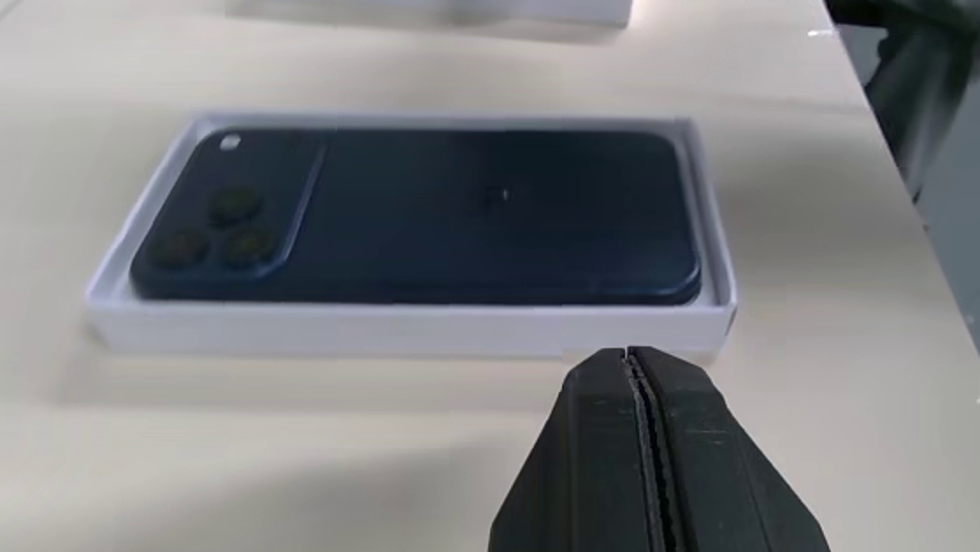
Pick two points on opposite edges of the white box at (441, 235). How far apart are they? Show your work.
Real span ≈ 16.6 cm
Edge pixels: (120, 235), (722, 235)
Span in the image = 722 - 120 = 602 px
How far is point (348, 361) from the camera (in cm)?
18.3
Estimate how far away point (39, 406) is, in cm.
17.0
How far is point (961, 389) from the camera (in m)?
0.193
